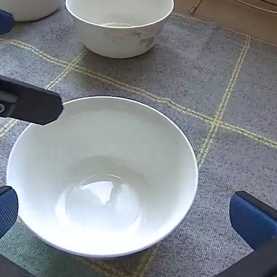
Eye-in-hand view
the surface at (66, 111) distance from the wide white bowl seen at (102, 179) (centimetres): 4.9
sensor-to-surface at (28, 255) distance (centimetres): 20.2
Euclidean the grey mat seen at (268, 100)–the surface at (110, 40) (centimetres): 16.7
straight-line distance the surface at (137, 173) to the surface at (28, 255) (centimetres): 9.3
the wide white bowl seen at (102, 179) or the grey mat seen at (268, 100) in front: wide white bowl
